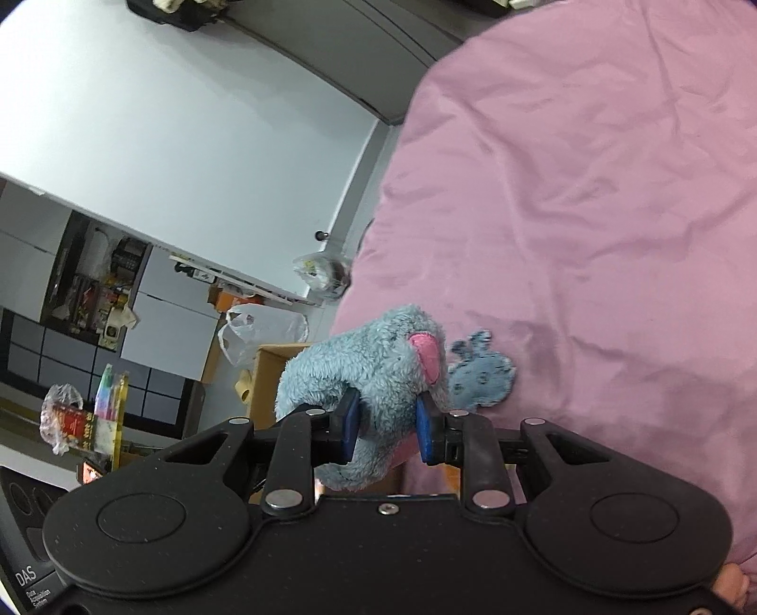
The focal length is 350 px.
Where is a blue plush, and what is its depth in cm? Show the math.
Location: (482, 379)
Opposite edges: (482, 329), (482, 406)
Apparent size = 406 - 329 = 77 px
Physical size ≈ 6.3 cm
Distance = focal length * physical size / apparent size = 350 * 6.3 / 77 = 28.6 cm
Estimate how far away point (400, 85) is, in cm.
121.4
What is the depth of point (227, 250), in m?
1.186
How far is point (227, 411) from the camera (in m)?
1.938
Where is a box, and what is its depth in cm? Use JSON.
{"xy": [272, 357], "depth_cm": 38.5}
